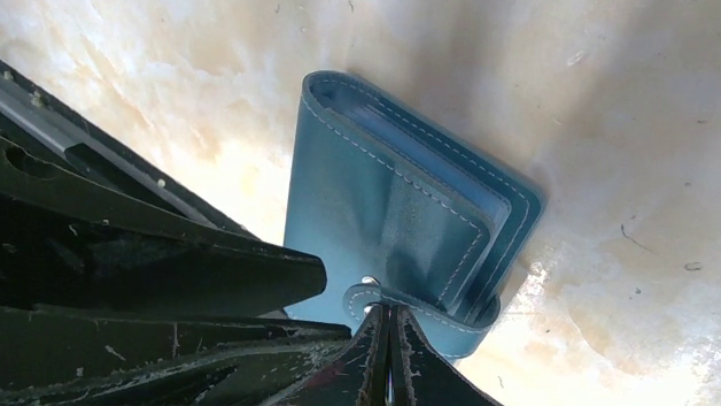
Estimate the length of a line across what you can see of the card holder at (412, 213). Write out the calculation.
Physical span ≈ 7.3 cm
Edge pixels: (291, 188), (521, 249)
Span in the image = √((521 - 291)² + (249 - 188)²) = 238 px
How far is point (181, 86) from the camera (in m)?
0.209
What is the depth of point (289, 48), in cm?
16.3
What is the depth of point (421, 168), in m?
0.135
